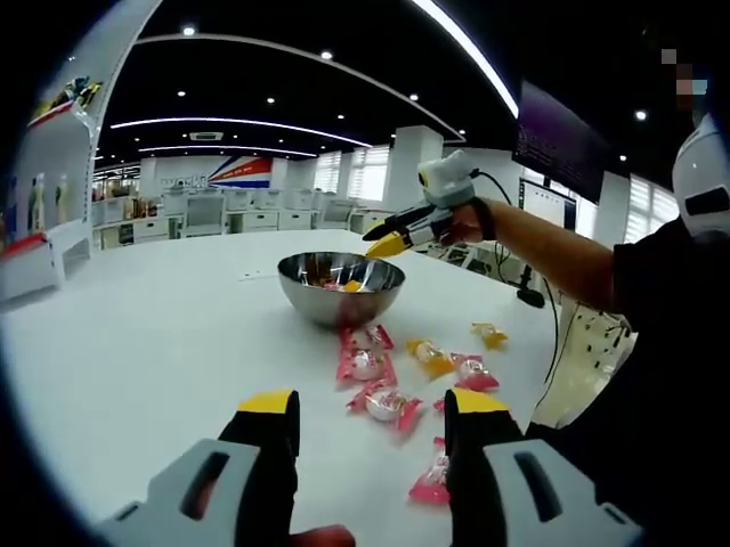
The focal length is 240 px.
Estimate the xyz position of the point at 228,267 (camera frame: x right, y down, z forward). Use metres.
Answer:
(-0.383, -0.028, 0.558)

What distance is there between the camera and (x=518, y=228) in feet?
1.04

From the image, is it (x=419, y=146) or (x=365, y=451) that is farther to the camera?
(x=419, y=146)

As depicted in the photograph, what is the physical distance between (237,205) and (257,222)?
28.2cm

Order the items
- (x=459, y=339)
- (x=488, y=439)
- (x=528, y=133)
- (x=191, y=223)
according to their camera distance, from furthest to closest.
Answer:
1. (x=191, y=223)
2. (x=528, y=133)
3. (x=459, y=339)
4. (x=488, y=439)

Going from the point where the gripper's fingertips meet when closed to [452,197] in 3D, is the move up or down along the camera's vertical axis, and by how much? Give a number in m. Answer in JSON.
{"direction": "up", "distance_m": 0.162}

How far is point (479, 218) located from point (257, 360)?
36.8 cm

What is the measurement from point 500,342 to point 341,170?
6.30 m

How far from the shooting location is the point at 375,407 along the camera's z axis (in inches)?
8.19

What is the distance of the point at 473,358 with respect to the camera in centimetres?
30.7

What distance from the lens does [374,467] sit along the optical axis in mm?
156

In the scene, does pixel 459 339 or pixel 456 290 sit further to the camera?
pixel 456 290

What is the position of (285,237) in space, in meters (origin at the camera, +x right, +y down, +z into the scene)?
(-0.378, -0.174, 0.987)

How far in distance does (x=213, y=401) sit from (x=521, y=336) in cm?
50.9

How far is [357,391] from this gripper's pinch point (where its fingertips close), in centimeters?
14.4

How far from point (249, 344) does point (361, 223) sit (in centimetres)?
292.6

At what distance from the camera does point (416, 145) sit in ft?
12.98

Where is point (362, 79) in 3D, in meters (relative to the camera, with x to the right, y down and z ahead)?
(-0.147, -2.673, 2.422)

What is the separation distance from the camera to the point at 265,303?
409 millimetres

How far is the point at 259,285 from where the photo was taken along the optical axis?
0.48 metres

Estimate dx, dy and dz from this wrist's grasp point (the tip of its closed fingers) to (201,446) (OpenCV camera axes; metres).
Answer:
(-0.051, 0.002, -0.078)

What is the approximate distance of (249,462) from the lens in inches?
1.82

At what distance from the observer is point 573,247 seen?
10.94 inches

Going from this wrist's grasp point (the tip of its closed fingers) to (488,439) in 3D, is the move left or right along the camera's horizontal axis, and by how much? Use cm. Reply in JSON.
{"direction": "right", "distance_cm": 4.2}

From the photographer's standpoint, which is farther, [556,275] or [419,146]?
[419,146]

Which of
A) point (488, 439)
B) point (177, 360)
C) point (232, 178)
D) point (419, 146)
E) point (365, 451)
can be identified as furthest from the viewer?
point (232, 178)

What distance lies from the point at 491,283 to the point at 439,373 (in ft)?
1.81
